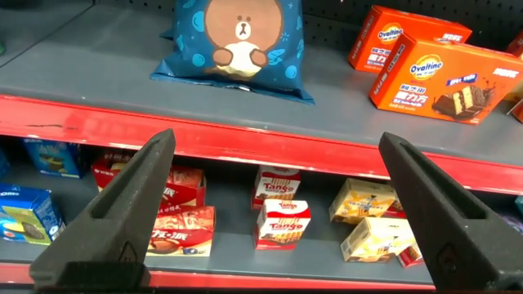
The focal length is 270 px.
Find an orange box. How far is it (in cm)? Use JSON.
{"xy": [445, 80], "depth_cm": 36.5}
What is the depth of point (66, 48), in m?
0.344
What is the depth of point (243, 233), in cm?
64.2
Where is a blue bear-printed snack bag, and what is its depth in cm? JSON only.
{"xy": [237, 36], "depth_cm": 30.7}
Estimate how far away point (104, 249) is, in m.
0.065
